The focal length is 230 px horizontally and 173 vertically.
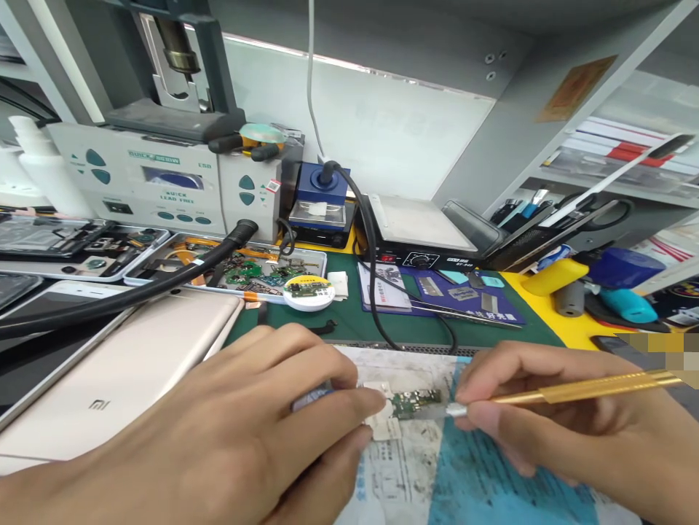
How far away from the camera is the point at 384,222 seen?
322mm

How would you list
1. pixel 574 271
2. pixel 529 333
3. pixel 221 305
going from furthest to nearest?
pixel 574 271, pixel 529 333, pixel 221 305

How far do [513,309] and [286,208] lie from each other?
328 millimetres

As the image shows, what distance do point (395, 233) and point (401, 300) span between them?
110 millimetres

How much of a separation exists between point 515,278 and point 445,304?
17.1cm

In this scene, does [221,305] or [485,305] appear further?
[485,305]

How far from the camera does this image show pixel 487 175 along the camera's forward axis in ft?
1.20

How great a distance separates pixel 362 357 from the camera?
0.17 meters

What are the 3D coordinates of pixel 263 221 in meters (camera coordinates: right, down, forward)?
(-0.097, -0.060, 0.256)

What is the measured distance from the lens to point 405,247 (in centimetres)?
29.5

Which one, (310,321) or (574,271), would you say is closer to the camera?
(310,321)

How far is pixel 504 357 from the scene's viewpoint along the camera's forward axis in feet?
0.42

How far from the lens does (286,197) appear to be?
1.001 ft

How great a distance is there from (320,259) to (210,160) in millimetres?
171

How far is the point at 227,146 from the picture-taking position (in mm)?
198

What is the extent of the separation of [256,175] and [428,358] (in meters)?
0.26

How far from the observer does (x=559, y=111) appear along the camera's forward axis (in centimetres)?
27.3

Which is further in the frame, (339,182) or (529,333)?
(339,182)

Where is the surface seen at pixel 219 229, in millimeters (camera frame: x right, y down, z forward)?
(-147, -49, 258)

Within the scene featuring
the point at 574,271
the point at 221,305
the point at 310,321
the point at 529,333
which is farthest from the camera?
the point at 574,271

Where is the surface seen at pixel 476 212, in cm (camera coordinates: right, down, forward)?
(19.7, -10.2, 37.1)

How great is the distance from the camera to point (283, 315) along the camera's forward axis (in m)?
0.22

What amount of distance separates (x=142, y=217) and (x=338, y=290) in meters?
0.24
